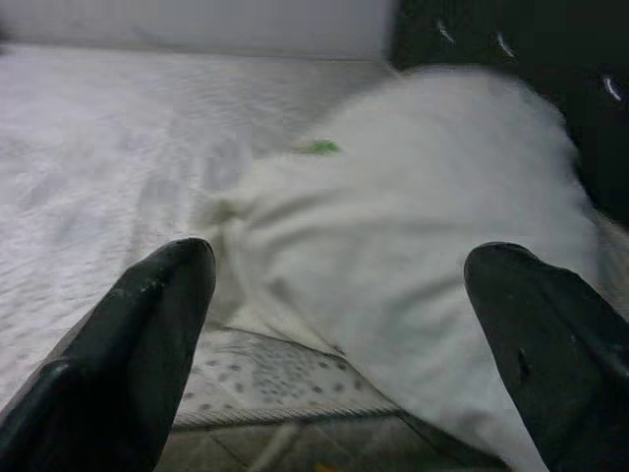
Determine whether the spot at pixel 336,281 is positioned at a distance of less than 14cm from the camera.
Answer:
No.
